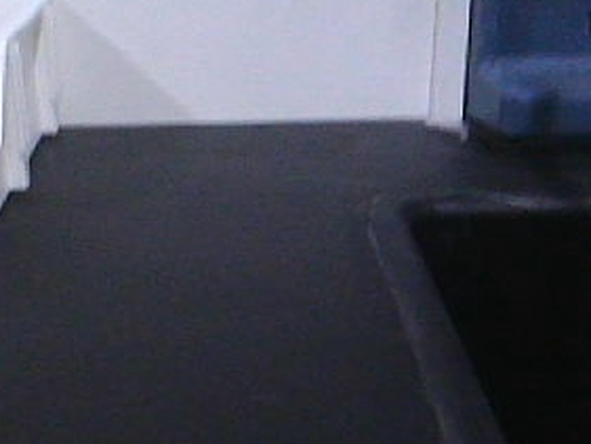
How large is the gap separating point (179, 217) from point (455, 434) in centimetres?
28.5

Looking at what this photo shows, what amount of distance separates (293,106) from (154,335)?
0.390 m

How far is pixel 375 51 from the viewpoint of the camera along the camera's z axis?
0.851 metres

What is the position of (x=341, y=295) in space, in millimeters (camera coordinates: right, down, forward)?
(25, 39, 553)

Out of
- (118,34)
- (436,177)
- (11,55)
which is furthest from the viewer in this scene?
(118,34)

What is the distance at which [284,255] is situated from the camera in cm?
60.4

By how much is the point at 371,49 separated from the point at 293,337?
398mm

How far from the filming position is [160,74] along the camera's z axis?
2.776 ft

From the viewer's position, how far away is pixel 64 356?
49.1cm

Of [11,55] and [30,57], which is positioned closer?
[11,55]

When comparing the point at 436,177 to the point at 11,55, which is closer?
the point at 11,55

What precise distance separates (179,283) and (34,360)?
0.109 meters

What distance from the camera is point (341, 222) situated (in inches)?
25.65

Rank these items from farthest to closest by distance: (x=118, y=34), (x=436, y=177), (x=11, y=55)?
1. (x=118, y=34)
2. (x=436, y=177)
3. (x=11, y=55)

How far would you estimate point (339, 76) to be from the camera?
2.807 ft

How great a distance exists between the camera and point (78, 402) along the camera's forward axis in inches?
17.73

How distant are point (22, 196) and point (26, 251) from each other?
0.097 meters

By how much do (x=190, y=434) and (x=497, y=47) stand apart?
0.497 m

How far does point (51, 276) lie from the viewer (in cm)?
57.6

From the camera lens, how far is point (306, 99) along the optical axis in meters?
0.861

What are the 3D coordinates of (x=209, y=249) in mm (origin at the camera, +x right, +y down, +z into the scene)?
(-51, 16, 614)

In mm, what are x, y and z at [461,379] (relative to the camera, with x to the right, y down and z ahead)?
(75, 72, 473)
